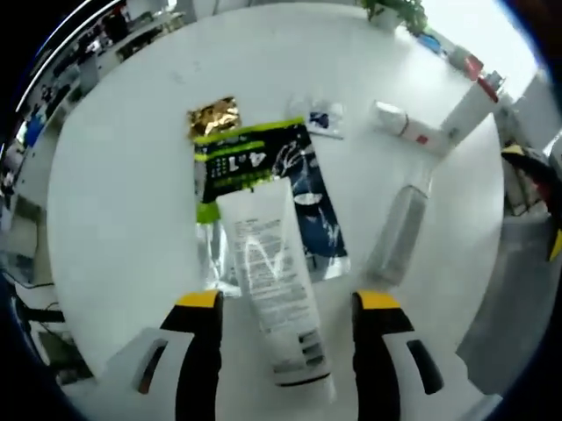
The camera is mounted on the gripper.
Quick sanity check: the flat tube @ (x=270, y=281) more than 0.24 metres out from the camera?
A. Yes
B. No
B. No

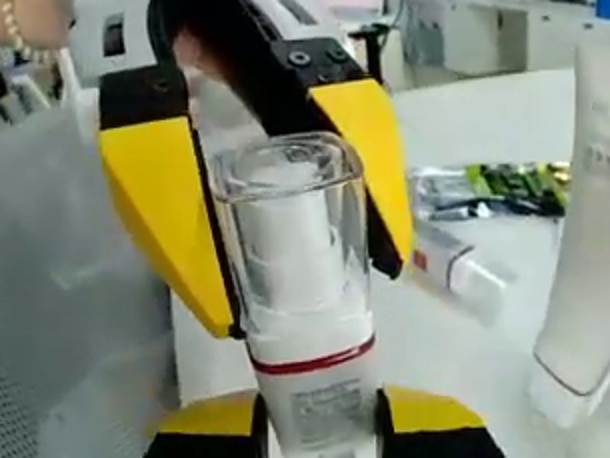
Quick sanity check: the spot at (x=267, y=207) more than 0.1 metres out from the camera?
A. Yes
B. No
B. No

